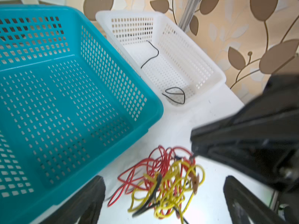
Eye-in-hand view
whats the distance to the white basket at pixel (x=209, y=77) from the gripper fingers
0.395 m
